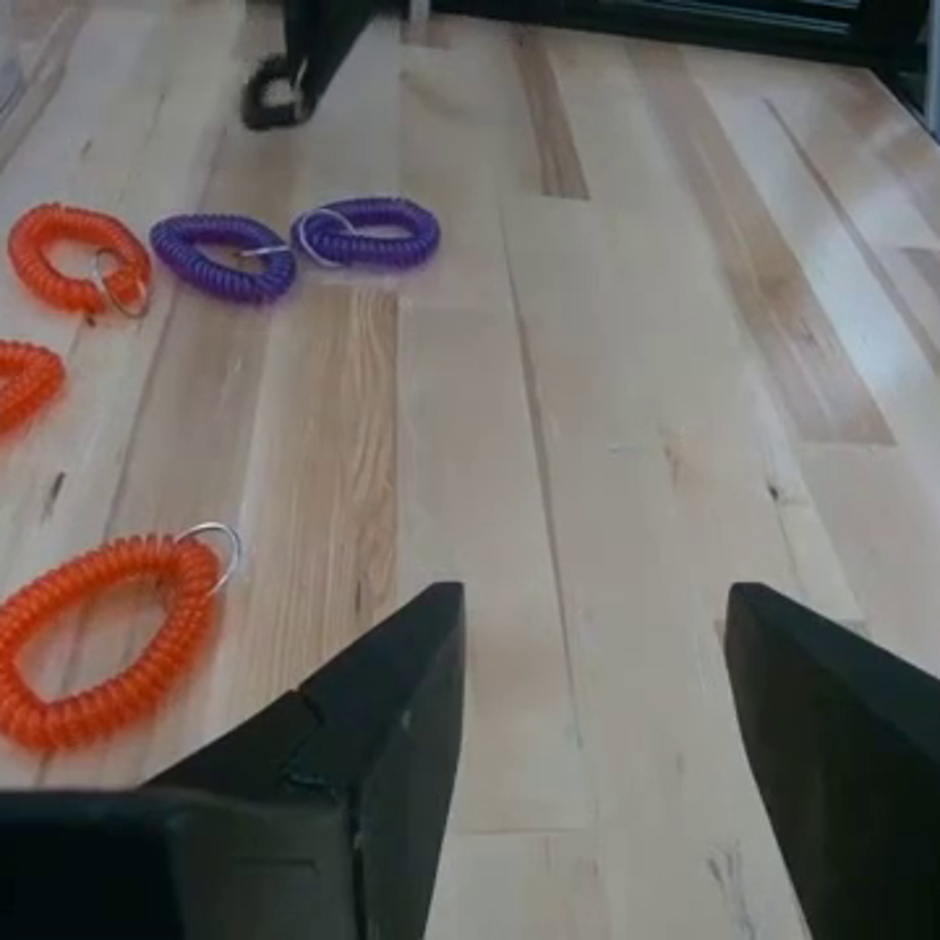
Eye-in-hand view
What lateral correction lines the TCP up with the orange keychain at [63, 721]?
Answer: Left by 11.4 cm.
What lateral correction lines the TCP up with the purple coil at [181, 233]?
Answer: Left by 14.2 cm.
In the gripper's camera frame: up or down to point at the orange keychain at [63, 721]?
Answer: Down.
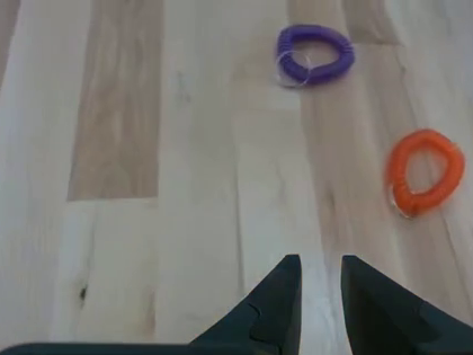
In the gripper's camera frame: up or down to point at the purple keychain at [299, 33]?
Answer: Up.
